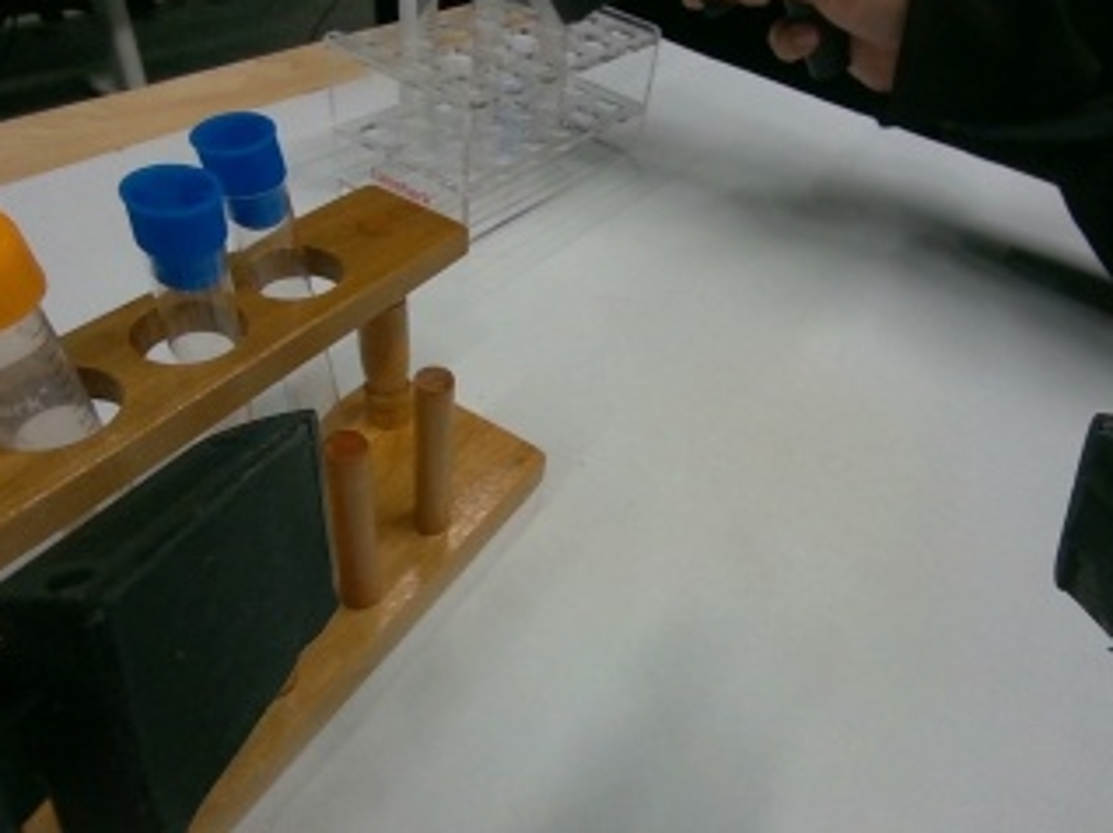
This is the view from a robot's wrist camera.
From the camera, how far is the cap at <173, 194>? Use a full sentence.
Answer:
From where the picture was taken, the cap at <173, 194> is about 13.7 centimetres away.
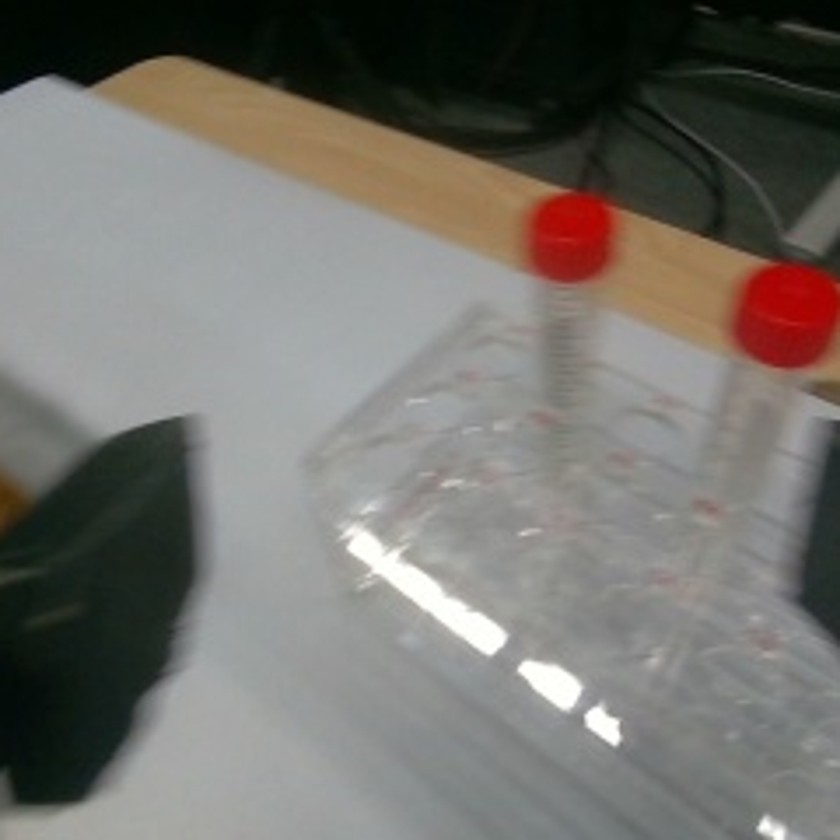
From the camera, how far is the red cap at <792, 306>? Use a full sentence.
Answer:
From where the picture was taken, the red cap at <792, 306> is about 14.4 centimetres away.
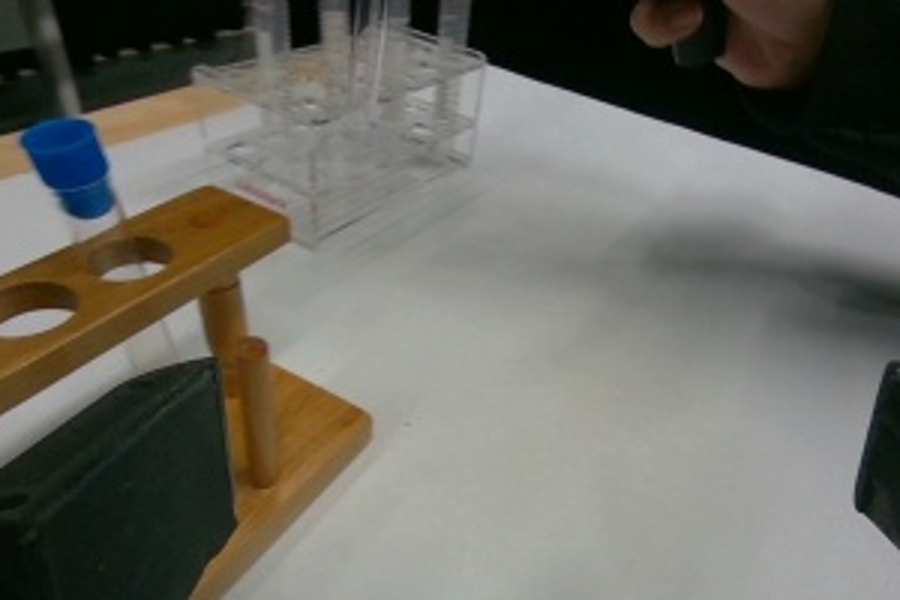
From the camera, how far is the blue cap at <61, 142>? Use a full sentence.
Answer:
From where the picture was taken, the blue cap at <61, 142> is about 15.3 centimetres away.
